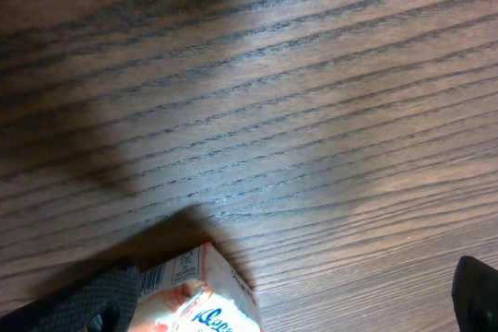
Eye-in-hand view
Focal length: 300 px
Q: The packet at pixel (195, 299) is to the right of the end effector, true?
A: No
